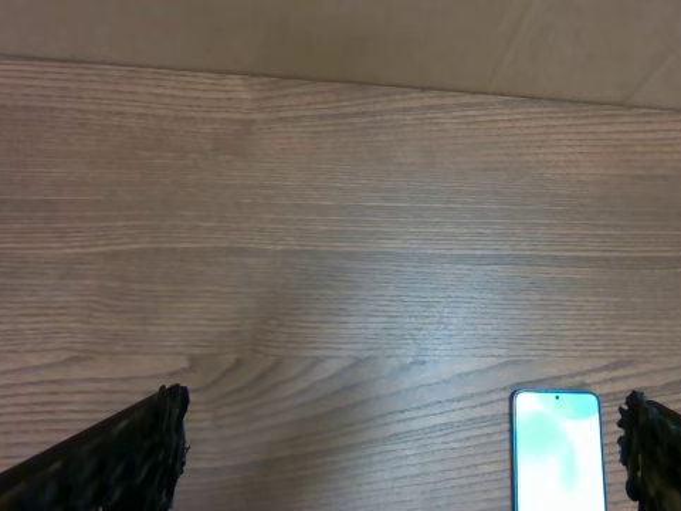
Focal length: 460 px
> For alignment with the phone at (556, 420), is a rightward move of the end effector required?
Yes
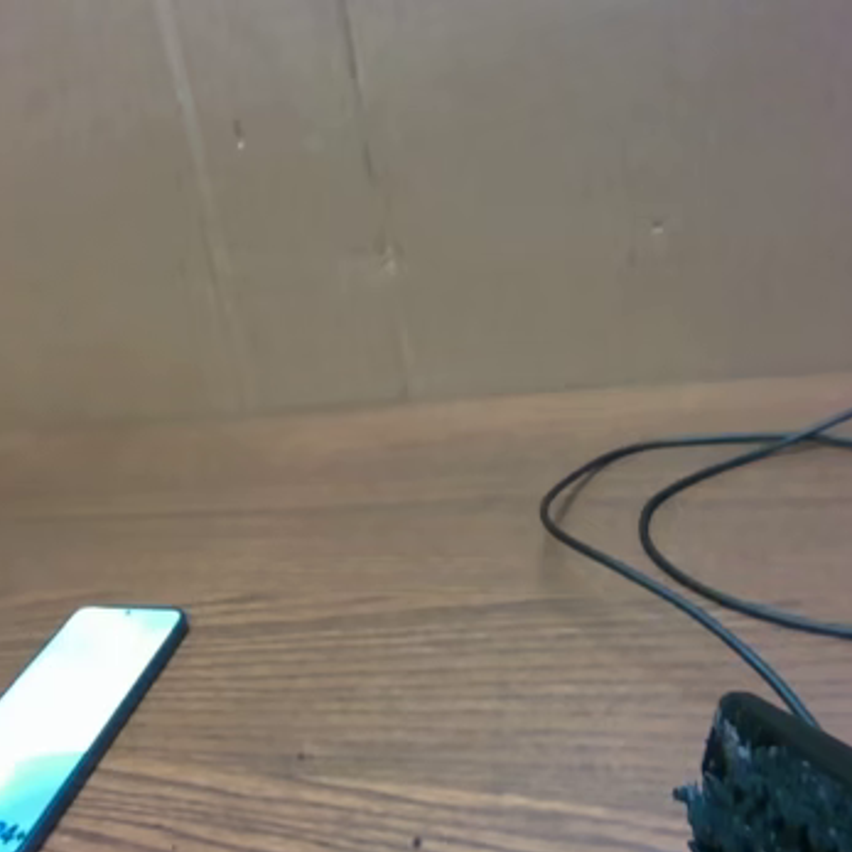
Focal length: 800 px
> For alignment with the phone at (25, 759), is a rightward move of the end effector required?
No
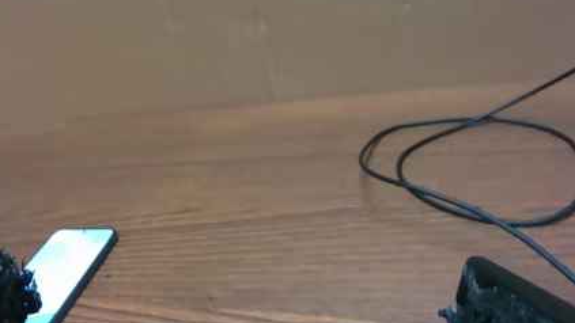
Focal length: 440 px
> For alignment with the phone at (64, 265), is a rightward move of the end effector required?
No
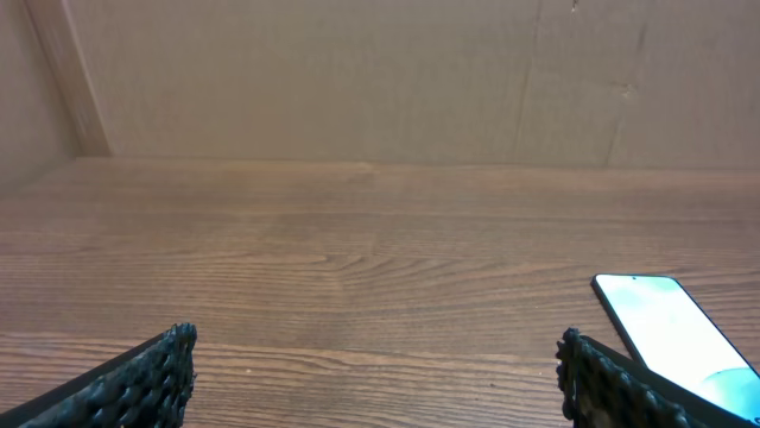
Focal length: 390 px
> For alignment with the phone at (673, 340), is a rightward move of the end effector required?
Yes
